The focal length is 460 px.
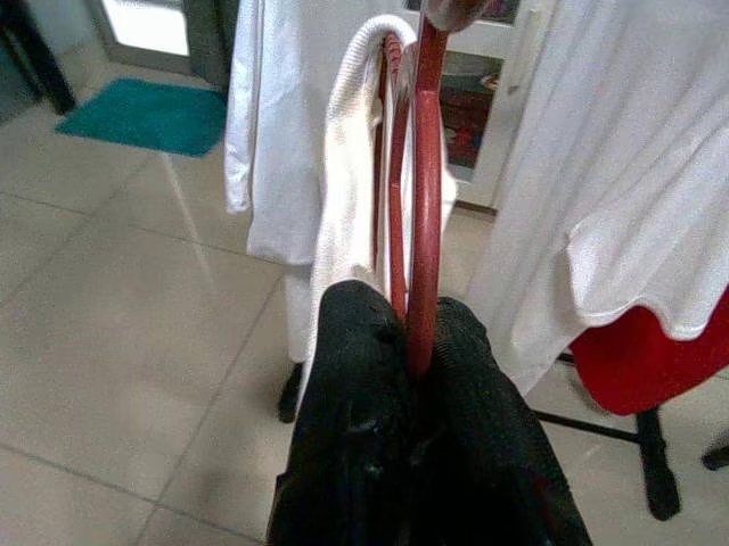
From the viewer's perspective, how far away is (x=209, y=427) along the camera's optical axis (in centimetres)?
85.3

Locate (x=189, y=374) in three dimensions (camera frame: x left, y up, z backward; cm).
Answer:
(34.5, -21.2, -91.7)

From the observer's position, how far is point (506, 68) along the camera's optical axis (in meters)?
0.901

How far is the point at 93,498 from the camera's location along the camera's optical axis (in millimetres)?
773

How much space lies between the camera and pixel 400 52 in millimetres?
130

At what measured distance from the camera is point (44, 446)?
0.829 m

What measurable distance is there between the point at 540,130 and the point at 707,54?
0.676 ft

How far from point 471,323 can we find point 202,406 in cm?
90.1

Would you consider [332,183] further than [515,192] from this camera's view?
No

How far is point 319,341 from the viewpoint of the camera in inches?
2.94

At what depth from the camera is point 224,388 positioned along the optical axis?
0.900 metres

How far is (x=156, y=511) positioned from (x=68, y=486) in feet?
0.537

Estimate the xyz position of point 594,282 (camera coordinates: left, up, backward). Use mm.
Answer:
(-224, -14, -443)

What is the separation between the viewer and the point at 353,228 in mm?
144

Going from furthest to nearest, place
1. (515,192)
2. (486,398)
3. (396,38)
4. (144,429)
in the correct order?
(144,429)
(515,192)
(396,38)
(486,398)

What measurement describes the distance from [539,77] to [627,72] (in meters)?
0.129

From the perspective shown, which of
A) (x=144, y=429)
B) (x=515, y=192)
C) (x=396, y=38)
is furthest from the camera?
(x=144, y=429)

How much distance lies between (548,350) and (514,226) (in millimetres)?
169

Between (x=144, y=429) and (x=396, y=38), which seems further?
(x=144, y=429)

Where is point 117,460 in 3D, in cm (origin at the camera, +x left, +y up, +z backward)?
(43.4, -34.0, -81.5)

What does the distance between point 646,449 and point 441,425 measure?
97.8cm

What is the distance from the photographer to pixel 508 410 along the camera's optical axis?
6.3cm

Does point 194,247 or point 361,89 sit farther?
point 194,247
